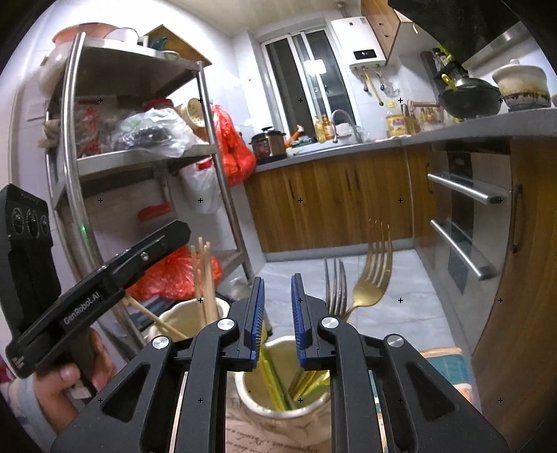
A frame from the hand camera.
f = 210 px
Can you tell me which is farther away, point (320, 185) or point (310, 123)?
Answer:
point (310, 123)
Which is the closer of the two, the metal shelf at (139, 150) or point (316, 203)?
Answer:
the metal shelf at (139, 150)
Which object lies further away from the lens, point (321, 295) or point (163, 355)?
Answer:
point (321, 295)
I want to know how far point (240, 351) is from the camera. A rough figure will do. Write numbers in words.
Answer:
seven centimetres
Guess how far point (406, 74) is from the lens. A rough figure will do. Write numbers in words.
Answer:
one hundred fifteen centimetres
